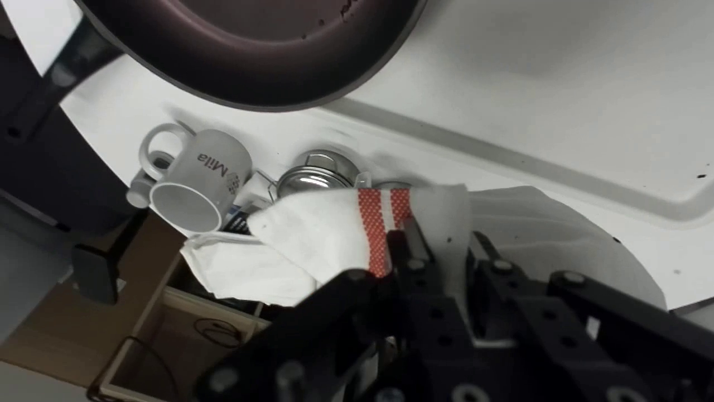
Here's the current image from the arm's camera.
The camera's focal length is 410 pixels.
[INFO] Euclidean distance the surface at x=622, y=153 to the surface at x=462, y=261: 34.7cm
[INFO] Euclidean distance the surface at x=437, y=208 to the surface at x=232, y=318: 168.2cm
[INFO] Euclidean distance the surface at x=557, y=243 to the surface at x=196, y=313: 177.6cm
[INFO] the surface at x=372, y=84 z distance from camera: 40.4cm
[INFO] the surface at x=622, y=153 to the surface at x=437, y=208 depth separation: 23.9cm
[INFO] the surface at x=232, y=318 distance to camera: 168.0cm
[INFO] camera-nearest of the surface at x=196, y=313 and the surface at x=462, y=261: the surface at x=462, y=261
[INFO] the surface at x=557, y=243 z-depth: 16.5cm
